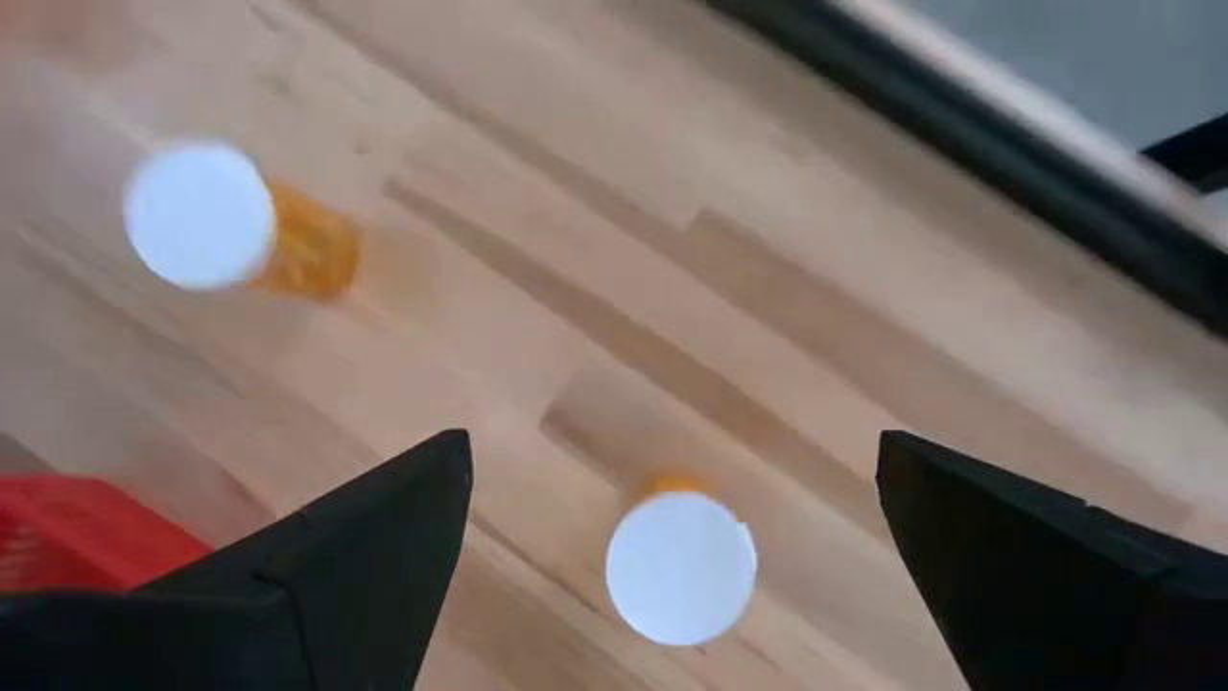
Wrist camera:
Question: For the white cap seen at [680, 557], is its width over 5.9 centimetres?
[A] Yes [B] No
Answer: B

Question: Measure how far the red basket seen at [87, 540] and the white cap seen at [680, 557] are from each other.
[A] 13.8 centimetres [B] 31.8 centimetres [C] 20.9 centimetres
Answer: C

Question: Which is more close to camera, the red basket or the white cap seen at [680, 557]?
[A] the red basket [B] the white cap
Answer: B

